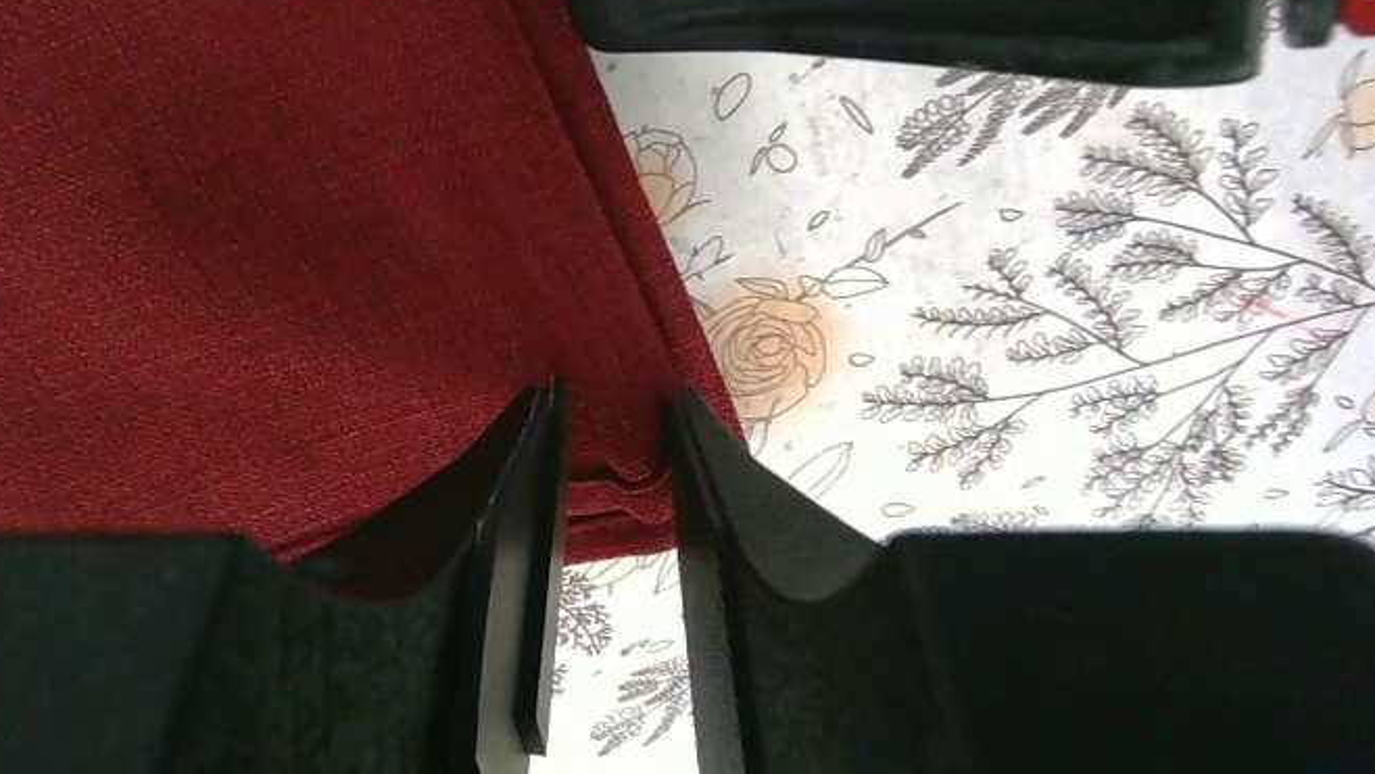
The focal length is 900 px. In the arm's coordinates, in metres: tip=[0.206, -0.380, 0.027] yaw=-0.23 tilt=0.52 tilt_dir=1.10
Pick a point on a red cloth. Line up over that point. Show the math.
Red cloth: pixel (195, 215)
Going straight down, the gripper lands at: (608, 380)
Error right in the image: about -0.065 m
Error up in the image: about 0.029 m
Image right, in the arm's axes = (cos(yaw), sin(yaw)) = (cos(-0.23), sin(-0.23)) = (0.974, -0.228)
Image up, in the arm's axes = (-sin(yaw), cos(yaw)) = (0.228, 0.974)
Move = error right * image right + error up * image up = -0.065 * (0.974, -0.228) + 0.029 * (0.228, 0.974) = (-0.057, 0.043) m
Target = tip + move = (0.206, -0.380) + (-0.057, 0.043) = (0.149, -0.337) m
Length of the move = sqrt((-0.057)^2 + 0.043^2) = 0.071 m
Lined up already (within 0.02 m)? 0.071 >= 0.02, so no
